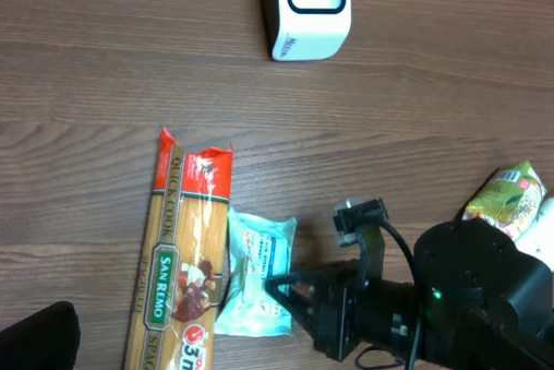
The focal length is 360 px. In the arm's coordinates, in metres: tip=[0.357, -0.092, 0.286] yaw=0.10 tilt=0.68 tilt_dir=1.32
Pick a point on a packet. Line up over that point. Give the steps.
Packet: at (257, 273)
Spot straight below the gripper: (184, 278)
Error right in the picture: about 0.075 m
Error up in the picture: about 0.004 m
Picture right, in the arm's axes = (cos(yaw), sin(yaw)) = (cos(0.10), sin(0.10)) = (0.995, 0.100)
Picture up, in the arm's axes = (-sin(yaw), cos(yaw)) = (-0.100, 0.995)
Move = error right * picture right + error up * picture up = 0.075 * (0.995, 0.100) + 0.004 * (-0.100, 0.995) = (0.074, 0.011) m
Goal = tip + move = (0.357, -0.092) + (0.074, 0.011) = (0.431, -0.081) m
Length of the move = sqrt(0.074^2 + 0.011^2) = 0.075 m
Lined up before moving (within 0.02 m)? 0.075 >= 0.02, so no
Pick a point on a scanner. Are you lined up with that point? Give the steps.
Scanner: at (308, 25)
Spot straight below the gripper: (184, 278)
Error right in the picture: about 0.121 m
Error up in the picture: about 0.274 m
Picture right, in the arm's axes = (cos(yaw), sin(yaw)) = (cos(0.10), sin(0.10)) = (0.995, 0.100)
Picture up, in the arm's axes = (-sin(yaw), cos(yaw)) = (-0.100, 0.995)
Move = error right * picture right + error up * picture up = 0.121 * (0.995, 0.100) + 0.274 * (-0.100, 0.995) = (0.093, 0.285) m
Goal = tip + move = (0.357, -0.092) + (0.093, 0.285) = (0.450, 0.193) m
Length of the move = sqrt(0.093^2 + 0.285^2) = 0.300 m
Lined up (within 0.02 m)? 0.300 >= 0.02, so no
